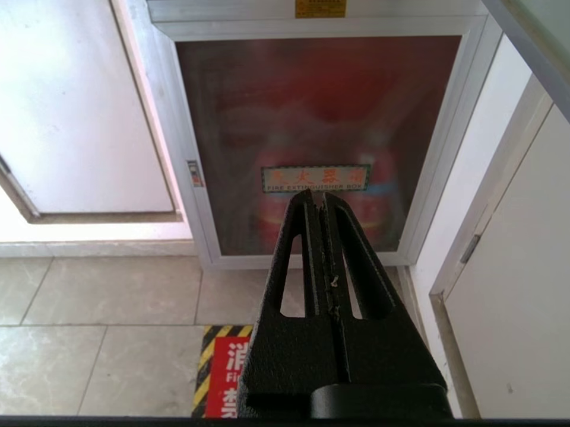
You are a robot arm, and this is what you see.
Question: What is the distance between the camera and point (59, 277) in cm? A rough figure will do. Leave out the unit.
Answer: 147

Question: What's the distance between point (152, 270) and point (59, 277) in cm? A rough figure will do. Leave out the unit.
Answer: 36

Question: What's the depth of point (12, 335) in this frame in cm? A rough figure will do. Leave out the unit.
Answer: 131

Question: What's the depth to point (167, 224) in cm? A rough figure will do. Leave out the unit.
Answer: 142

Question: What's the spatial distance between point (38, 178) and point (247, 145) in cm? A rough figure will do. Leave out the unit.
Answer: 82

